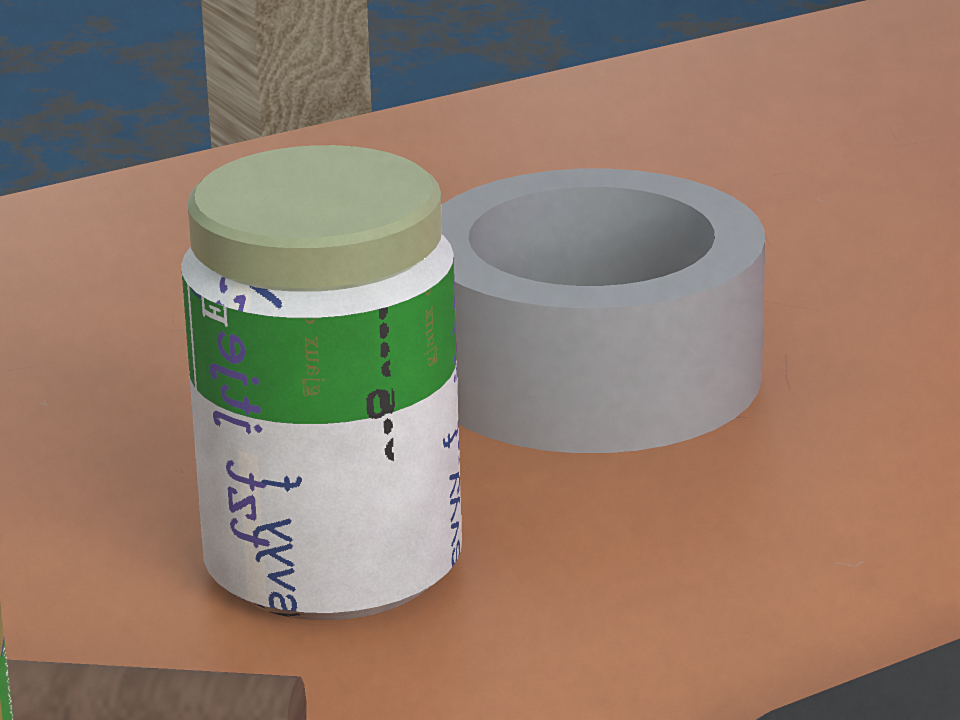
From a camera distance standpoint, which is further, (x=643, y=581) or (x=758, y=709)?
(x=643, y=581)

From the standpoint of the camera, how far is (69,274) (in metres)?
0.974

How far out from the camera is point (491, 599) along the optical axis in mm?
774

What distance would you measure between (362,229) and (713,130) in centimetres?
38.4

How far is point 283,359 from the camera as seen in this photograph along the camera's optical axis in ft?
2.381

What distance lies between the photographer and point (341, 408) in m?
0.732

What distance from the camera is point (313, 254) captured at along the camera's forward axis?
71.5 centimetres

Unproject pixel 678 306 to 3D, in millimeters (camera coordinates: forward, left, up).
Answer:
(833, -58, 16)

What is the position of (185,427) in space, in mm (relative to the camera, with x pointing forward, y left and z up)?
(870, 90, -21)

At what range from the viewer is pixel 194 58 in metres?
3.046

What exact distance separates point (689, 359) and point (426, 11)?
2.358 meters

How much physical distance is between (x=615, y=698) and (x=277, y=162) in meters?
0.169

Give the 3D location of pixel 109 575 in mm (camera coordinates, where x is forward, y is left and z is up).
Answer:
(790, 103, -60)

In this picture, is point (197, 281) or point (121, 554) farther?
point (121, 554)

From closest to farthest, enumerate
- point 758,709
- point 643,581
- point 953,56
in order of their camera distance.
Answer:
point 758,709
point 643,581
point 953,56

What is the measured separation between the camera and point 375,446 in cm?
74.0

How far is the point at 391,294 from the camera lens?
0.727m

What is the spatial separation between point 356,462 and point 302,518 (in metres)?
0.022

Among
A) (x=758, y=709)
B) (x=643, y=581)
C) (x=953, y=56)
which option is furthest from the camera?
(x=953, y=56)

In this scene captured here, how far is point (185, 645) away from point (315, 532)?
0.048m

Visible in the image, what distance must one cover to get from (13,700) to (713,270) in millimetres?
265

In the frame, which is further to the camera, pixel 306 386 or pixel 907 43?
pixel 907 43

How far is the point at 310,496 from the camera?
743mm
